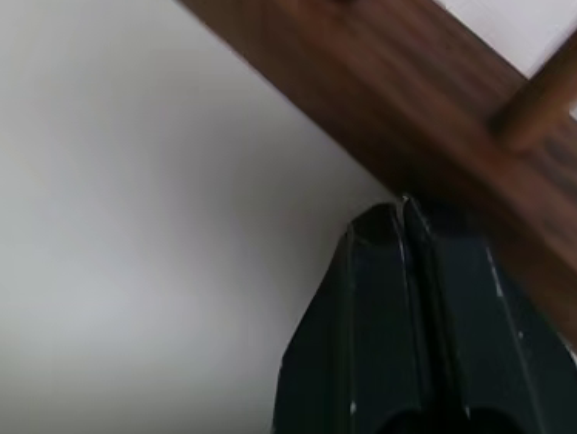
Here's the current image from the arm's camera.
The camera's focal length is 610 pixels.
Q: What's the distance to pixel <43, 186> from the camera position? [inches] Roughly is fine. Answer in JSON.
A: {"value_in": 4}
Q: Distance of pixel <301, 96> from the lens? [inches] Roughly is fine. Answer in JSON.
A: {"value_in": 4}
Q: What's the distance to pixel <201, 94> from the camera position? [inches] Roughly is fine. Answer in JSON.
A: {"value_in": 4}
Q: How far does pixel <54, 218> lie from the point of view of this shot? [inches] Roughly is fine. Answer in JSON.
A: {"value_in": 4}
